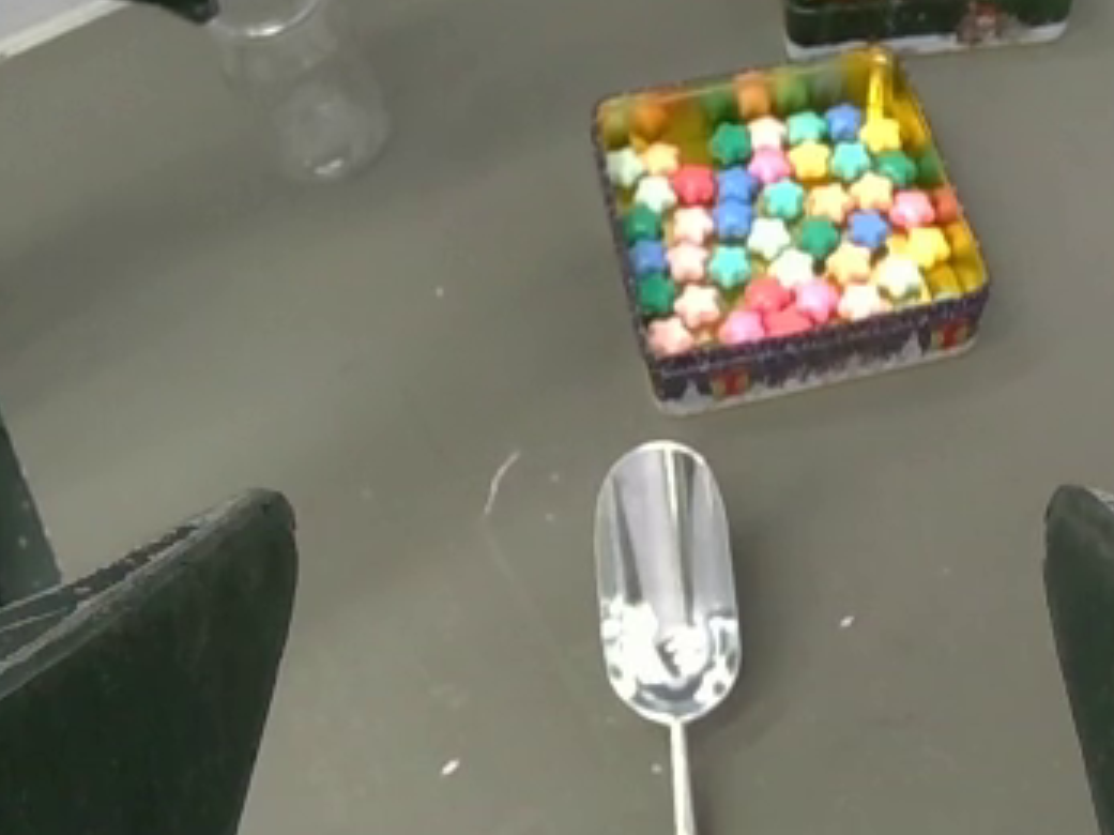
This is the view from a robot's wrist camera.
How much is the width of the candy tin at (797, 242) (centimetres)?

Probably around 17.9 cm.

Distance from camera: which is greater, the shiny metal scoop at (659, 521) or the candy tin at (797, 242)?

Probably the candy tin.

